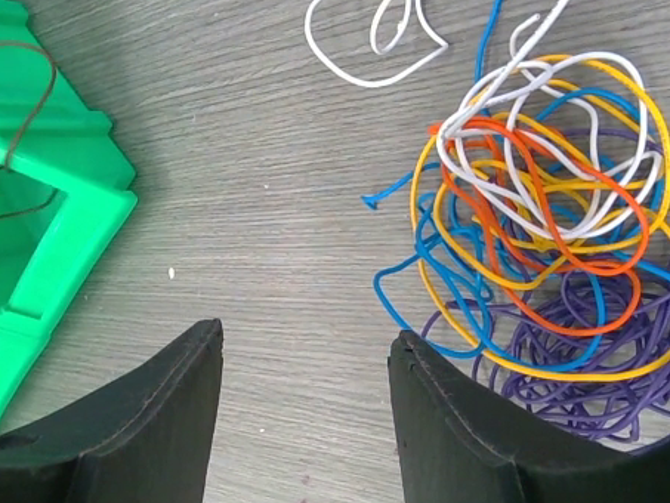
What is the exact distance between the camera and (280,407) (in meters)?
0.289

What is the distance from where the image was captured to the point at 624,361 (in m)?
0.185

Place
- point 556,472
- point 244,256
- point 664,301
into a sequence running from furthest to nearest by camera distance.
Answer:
point 244,256
point 664,301
point 556,472

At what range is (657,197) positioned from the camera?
183mm

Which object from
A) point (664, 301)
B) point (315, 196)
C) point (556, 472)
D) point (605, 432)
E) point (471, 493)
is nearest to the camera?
point (556, 472)

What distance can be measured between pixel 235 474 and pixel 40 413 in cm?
18.1

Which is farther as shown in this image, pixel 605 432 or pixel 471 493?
pixel 605 432

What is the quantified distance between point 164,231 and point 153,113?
62mm

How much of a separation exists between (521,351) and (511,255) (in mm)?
45

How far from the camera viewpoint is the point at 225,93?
0.270m

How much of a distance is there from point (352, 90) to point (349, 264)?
0.073m

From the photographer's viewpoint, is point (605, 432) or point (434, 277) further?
point (434, 277)

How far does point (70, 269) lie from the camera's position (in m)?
0.297

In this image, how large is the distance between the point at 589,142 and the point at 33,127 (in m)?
0.233

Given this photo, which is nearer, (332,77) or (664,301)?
(664,301)

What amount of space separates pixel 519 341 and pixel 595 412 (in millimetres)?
36

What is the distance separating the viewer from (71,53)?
12.54 inches

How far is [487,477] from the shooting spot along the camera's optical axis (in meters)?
0.064

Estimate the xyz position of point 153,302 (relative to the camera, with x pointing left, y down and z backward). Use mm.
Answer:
(103, 29, -323)

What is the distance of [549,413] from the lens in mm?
214

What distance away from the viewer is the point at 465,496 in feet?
0.242

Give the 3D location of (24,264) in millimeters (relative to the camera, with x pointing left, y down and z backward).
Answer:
(190, 8, -345)

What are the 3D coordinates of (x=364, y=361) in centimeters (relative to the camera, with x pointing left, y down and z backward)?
(-1.3, 4.9, -25.9)
